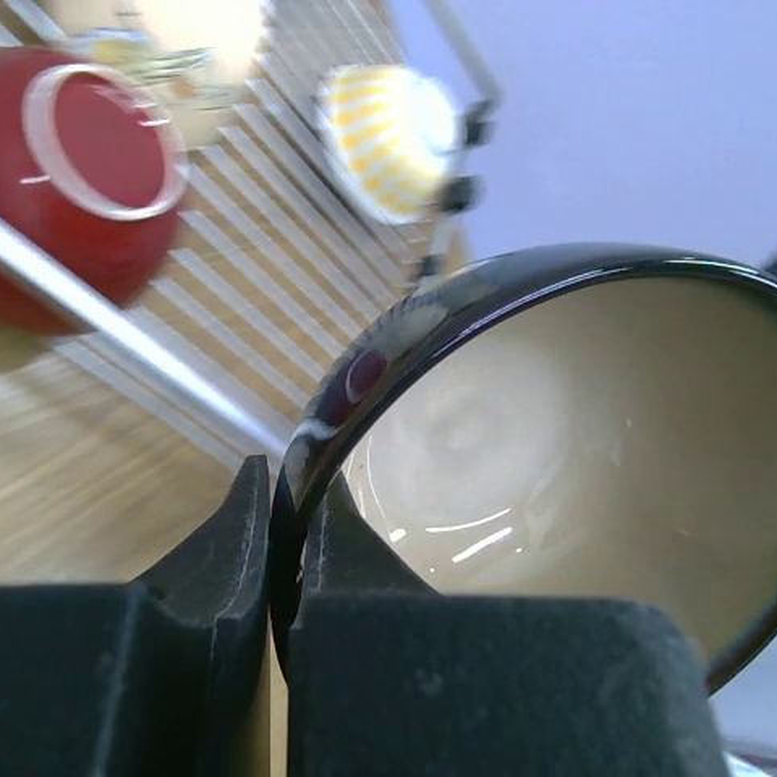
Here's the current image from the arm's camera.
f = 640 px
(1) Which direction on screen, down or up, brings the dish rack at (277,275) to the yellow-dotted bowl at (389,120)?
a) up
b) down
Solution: a
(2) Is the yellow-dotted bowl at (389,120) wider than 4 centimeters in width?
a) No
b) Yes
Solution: b
